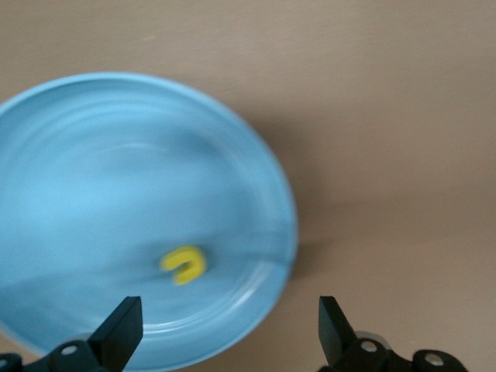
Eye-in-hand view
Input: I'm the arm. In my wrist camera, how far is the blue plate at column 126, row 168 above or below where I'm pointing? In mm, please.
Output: 73 up
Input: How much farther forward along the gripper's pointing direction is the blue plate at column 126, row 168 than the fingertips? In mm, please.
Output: 27
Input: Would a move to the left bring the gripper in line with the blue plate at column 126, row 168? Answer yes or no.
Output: Yes
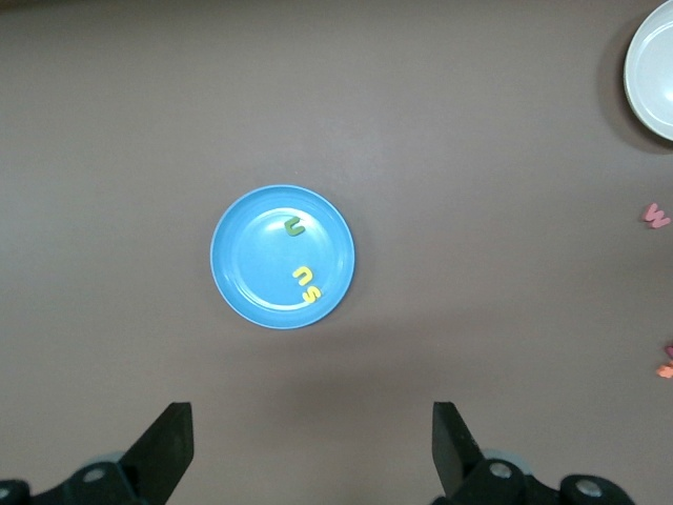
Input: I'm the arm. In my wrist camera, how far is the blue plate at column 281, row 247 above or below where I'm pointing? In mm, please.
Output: 39 up
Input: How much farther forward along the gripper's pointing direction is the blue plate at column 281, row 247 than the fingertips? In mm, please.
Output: 417
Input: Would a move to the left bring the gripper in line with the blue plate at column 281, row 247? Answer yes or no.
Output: Yes
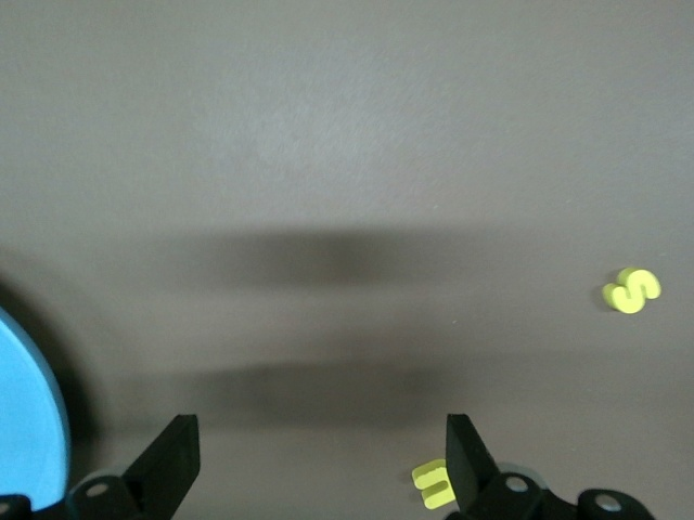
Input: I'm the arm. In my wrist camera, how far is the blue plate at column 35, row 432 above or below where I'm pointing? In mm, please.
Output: 28 down
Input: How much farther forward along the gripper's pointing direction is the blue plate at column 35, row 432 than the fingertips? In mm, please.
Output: 46
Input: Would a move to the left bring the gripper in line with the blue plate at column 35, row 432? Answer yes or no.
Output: Yes
